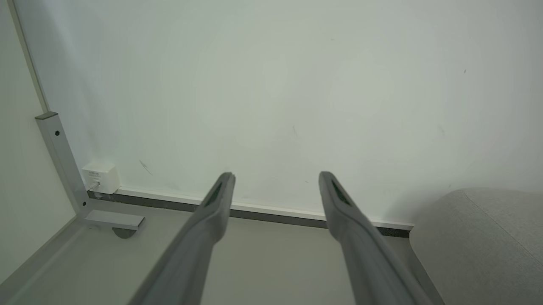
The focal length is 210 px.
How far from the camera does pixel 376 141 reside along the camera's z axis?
599 millimetres

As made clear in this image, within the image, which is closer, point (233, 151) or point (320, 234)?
point (233, 151)

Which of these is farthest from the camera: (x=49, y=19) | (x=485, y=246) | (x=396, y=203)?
(x=396, y=203)

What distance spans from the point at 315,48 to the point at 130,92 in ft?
1.636

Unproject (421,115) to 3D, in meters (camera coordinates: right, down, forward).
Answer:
(0.416, -0.130, 0.556)

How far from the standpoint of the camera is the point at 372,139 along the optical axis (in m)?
0.596

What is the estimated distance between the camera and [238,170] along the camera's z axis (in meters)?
0.660

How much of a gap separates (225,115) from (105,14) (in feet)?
1.203

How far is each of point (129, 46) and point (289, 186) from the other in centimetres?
58.7

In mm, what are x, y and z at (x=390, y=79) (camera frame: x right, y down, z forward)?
(305, -212, 515)

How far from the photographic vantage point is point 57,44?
496 millimetres

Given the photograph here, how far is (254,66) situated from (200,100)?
0.170 metres

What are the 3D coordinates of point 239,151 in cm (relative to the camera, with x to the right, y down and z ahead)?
(-9.4, -3.3, 62.8)

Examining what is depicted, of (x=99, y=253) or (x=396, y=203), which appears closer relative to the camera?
(x=99, y=253)

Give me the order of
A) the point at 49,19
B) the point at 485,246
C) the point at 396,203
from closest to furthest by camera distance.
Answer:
1. the point at 485,246
2. the point at 49,19
3. the point at 396,203

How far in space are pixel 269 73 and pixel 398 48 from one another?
1.037ft

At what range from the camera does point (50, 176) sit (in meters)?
0.477

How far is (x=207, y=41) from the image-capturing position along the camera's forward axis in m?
0.488

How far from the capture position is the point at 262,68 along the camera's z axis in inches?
20.20

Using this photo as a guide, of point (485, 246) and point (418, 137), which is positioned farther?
point (418, 137)

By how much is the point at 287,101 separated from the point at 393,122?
0.303 meters

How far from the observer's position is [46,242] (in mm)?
480

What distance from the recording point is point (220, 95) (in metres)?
0.548
